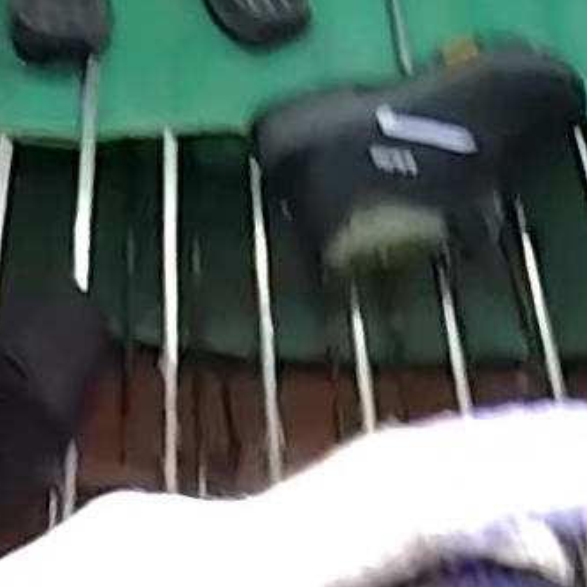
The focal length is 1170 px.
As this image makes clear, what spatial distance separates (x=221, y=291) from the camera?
121.8cm

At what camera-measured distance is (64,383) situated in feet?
2.503

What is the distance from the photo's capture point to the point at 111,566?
247 mm

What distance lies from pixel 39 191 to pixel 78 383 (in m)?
0.210

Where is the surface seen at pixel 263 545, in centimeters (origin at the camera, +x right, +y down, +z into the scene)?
(-0.6, 4.9, 23.5)

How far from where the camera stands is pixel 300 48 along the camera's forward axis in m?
1.022

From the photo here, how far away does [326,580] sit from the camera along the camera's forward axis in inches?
9.06

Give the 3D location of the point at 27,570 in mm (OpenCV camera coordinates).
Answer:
(-56, 58, 251)

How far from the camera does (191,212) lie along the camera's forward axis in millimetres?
1238

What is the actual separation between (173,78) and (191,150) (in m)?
0.277

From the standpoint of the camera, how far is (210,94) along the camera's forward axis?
989 mm

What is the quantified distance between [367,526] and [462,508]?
0.019 m

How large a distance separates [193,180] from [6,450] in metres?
0.593

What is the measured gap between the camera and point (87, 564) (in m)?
0.249

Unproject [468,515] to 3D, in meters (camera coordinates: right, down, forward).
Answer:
(0.034, 0.043, 0.235)

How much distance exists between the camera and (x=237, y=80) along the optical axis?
3.273 ft
